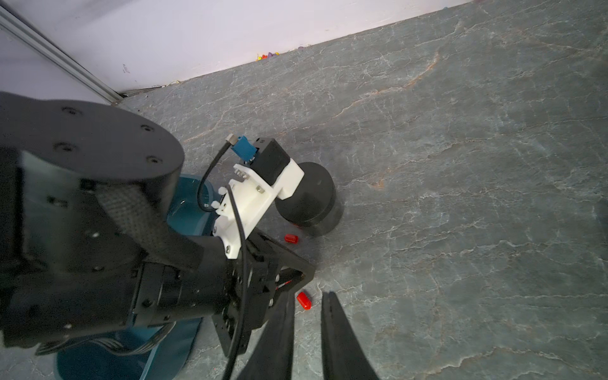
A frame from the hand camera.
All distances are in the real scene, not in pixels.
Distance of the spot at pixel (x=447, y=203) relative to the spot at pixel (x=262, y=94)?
Approx. 361 millimetres.

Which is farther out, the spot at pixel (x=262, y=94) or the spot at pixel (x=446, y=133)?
The spot at pixel (x=262, y=94).

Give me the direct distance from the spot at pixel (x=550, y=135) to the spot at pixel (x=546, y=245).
Approx. 117 millimetres.

